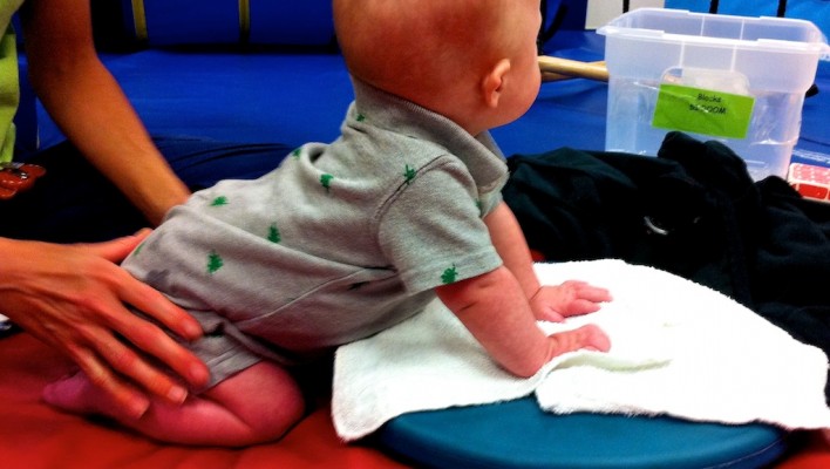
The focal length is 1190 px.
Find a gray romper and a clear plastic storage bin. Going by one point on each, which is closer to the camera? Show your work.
Gray romper: at (331, 236), depth ≈ 89.1 cm
Clear plastic storage bin: at (711, 81), depth ≈ 153.0 cm
Compare the depths: 89.1 < 153.0
Answer: gray romper
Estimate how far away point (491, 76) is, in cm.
87.7
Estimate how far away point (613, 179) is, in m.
1.258
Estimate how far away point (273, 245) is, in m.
0.896
